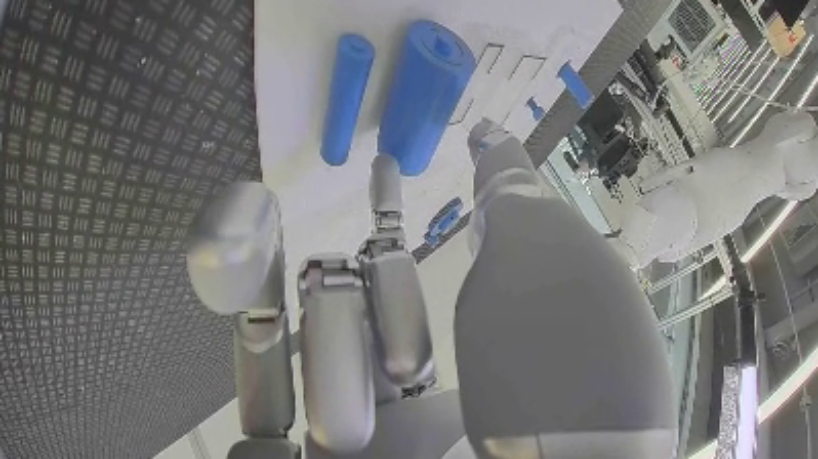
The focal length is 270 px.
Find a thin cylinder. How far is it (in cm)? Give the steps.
Pixel: (349, 99)
Edge pixels: (335, 165), (357, 36)
Size in pixels = sqrt((357 - 335)^2 + (165 - 36)^2) = 131 px
Actual size: about 4.9 cm
Depth = focal length * actual size / size in pixels = 270 * 4.9 / 131 = 10.1 cm
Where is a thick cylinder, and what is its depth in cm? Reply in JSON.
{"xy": [427, 95], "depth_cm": 11.1}
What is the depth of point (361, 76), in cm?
9.3
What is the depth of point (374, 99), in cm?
13.1
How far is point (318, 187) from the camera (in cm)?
15.1
